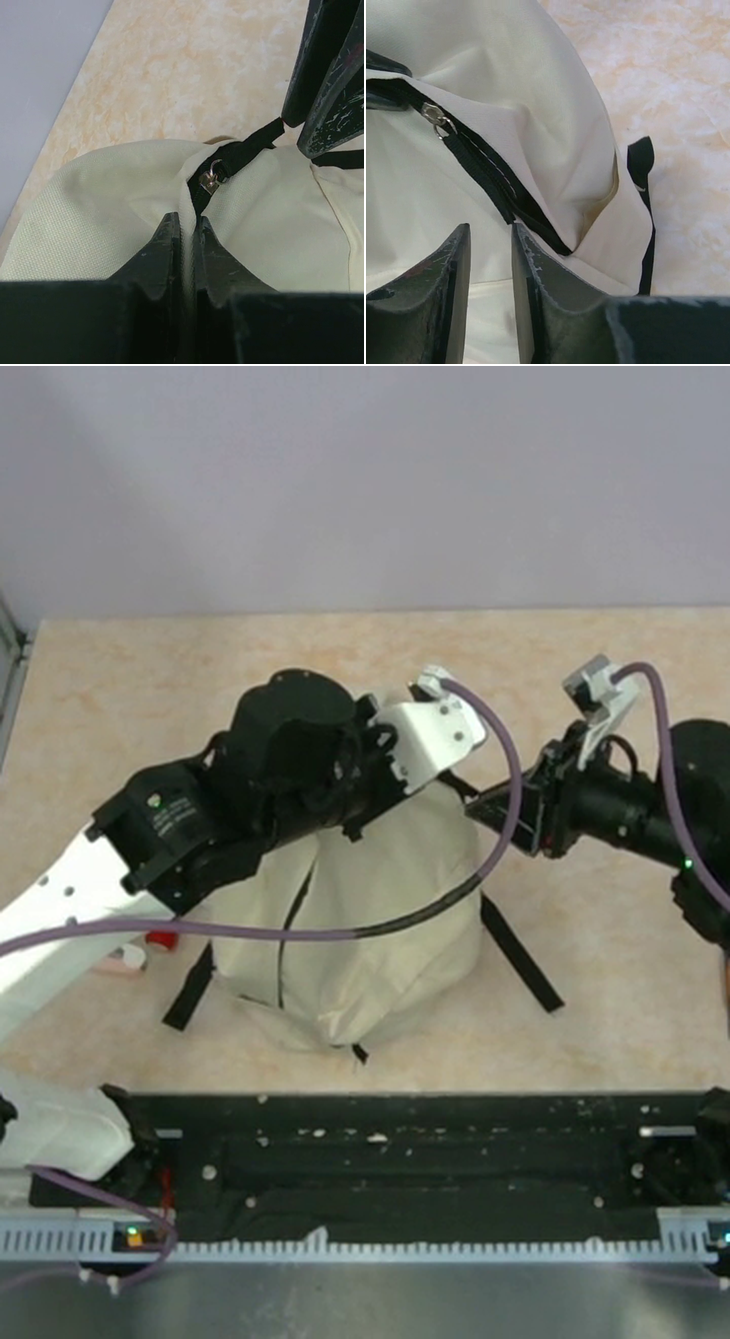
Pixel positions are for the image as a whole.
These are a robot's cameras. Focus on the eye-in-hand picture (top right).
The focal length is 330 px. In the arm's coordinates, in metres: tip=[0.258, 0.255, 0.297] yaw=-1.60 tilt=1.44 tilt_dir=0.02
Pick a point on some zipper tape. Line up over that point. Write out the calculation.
Zipper tape: at (497, 182)
Going straight down, the gripper lands at: (586, 326)
Gap right in the picture ≈ 0.003 m
Gap up in the picture ≈ 0.022 m
Picture right, in the arm's axes = (cos(yaw), sin(yaw)) = (cos(-1.60), sin(-1.60)) = (-0.029, -1.000)
Picture up, in the arm's axes = (-sin(yaw), cos(yaw)) = (1.000, -0.029)
Move = gap right * picture right + gap up * picture up = 0.003 * (-0.029, -1.000) + 0.022 * (1.000, -0.029) = (0.022, -0.004) m
Goal = tip + move = (0.258, 0.255) + (0.022, -0.004) = (0.280, 0.251) m
Length of the move = sqrt(0.022^2 + (-0.004)^2) = 0.022 m
Lined up before moving (within 0.02 m)? 0.022 >= 0.02, so no
